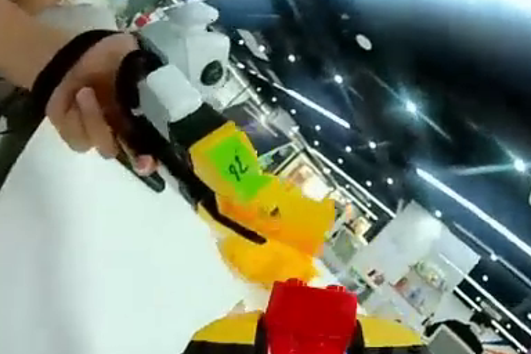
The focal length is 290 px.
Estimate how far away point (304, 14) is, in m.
3.57
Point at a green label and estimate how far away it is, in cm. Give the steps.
Position in the image: (233, 155)
Opposite edges: (222, 141), (257, 191)
Span in the image = √((257 − 222)² + (191 − 141)²) = 61 px
True span ≈ 2.9 cm
Depth = focal length × true span / span in the image = 290 × 2.9 / 61 = 13.8 cm
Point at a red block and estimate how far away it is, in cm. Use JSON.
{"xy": [309, 321], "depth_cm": 9.7}
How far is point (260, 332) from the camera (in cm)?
9.4
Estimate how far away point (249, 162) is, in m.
0.13
